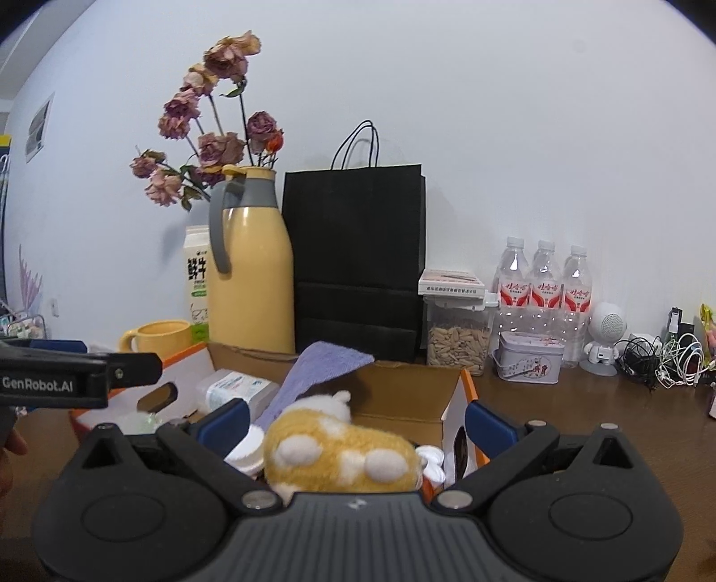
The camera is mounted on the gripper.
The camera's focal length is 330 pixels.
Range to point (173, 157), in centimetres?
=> About 72.0 centimetres
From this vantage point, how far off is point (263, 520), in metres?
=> About 0.049 metres
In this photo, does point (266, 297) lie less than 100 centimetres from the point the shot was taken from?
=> Yes
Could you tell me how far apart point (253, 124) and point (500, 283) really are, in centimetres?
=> About 49.6 centimetres
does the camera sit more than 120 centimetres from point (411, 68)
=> No
